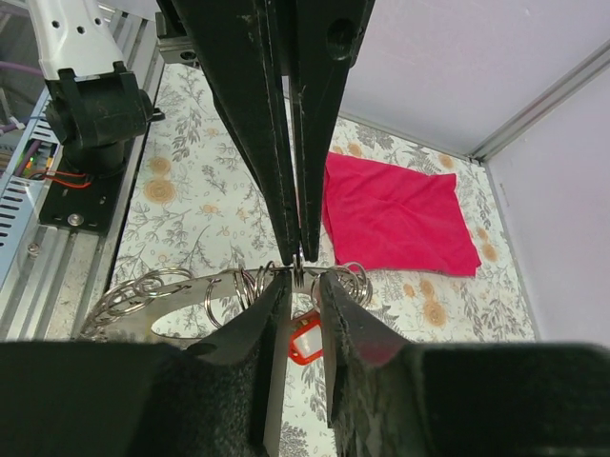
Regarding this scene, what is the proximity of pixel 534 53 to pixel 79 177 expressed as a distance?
2.546 ft

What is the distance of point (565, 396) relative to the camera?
0.031 meters

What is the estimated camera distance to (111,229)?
0.441 m

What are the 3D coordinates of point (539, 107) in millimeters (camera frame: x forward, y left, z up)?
(766, -480, 261)

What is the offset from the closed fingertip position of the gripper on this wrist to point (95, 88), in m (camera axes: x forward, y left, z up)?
(0.195, 0.198, 0.154)

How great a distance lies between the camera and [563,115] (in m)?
0.733

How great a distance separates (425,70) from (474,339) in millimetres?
499

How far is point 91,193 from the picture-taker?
441mm

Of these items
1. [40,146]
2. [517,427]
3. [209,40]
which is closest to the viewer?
[517,427]

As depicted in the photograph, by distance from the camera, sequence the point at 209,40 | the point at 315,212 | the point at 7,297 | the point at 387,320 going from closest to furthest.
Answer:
1. the point at 209,40
2. the point at 315,212
3. the point at 7,297
4. the point at 387,320

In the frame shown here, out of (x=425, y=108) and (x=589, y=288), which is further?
(x=425, y=108)

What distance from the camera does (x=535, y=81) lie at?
0.732 metres

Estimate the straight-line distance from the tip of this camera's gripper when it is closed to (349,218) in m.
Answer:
0.438

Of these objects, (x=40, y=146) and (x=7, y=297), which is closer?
(x=7, y=297)

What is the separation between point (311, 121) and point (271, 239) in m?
0.426

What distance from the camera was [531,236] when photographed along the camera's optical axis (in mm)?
759

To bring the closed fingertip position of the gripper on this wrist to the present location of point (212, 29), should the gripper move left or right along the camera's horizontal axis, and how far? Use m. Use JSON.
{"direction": "left", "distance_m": 0.022}

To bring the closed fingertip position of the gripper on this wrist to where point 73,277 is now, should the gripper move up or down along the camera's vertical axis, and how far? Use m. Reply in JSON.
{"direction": "down", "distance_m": 0.030}

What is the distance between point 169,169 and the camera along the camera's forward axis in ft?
1.667

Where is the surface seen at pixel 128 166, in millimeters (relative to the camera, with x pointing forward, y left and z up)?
(486, 236, 87)

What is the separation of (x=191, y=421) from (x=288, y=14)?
92 millimetres

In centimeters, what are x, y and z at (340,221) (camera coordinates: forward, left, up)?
(57.3, -5.0, 1.8)

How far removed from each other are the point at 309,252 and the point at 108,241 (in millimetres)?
377

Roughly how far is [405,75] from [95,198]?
0.586m

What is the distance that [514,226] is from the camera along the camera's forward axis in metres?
0.795

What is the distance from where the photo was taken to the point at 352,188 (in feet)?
2.010

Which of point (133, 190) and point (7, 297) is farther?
point (133, 190)
